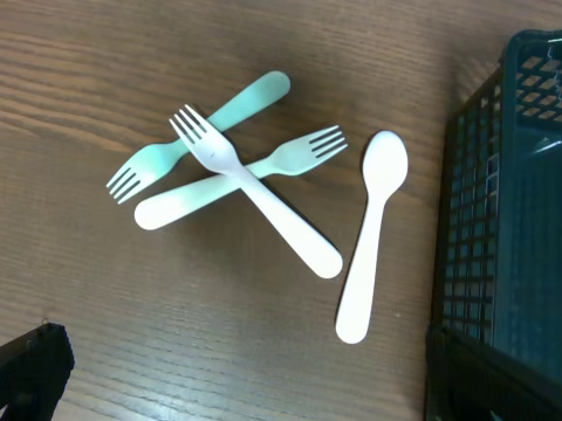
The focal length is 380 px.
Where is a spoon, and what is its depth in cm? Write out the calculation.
Location: (385, 158)
Edge pixels: (355, 343), (391, 132)
Size in pixels = √((391 - 355)² + (343 - 132)²) = 214 px
True size ≈ 15.9 cm
Depth = focal length · true size / size in pixels = 380 · 15.9 / 214 = 28.2 cm
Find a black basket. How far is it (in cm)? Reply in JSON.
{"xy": [526, 290], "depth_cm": 27.2}
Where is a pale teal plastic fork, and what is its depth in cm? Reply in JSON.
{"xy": [151, 163], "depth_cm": 27.3}
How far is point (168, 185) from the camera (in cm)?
27.9
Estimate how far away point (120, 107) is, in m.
0.289
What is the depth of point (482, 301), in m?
0.209
